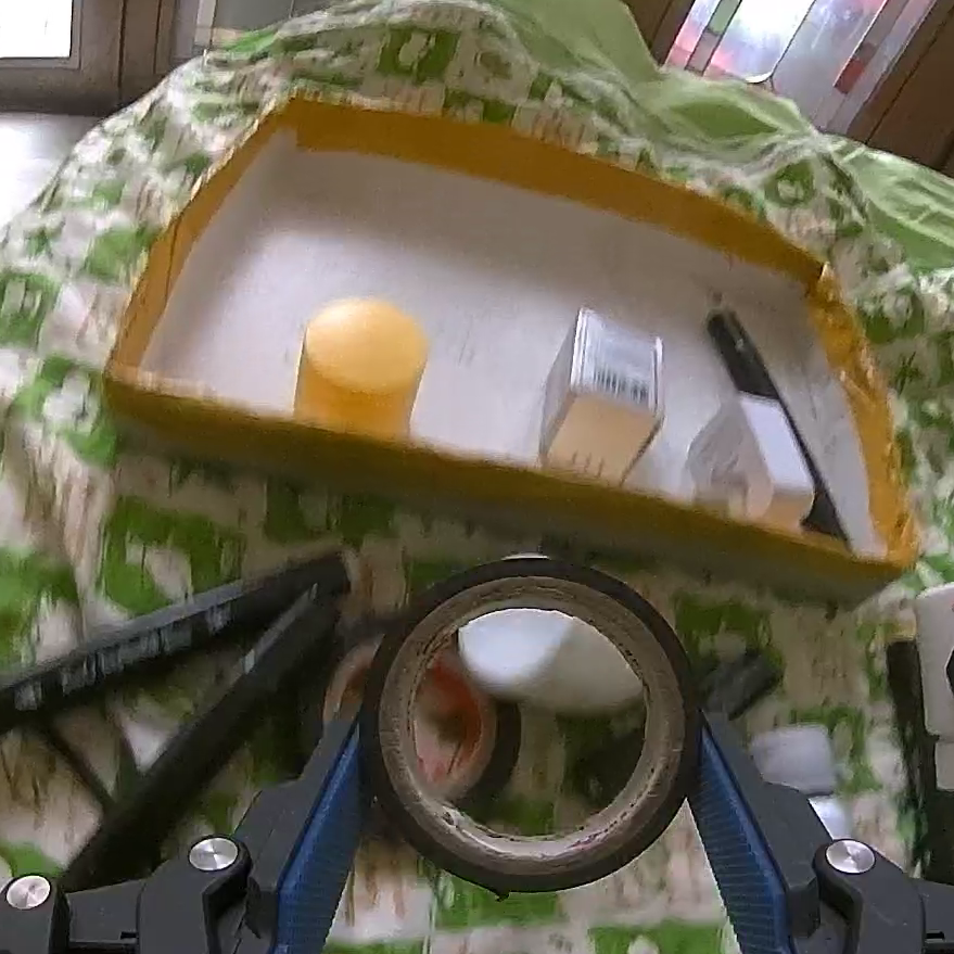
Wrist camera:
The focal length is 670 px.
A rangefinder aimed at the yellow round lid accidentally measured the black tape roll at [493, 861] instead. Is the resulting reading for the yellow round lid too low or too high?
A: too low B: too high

A

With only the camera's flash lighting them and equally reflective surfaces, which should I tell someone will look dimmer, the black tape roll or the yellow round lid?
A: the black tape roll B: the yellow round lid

B

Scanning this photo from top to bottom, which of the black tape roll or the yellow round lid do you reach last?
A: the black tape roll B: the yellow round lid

A

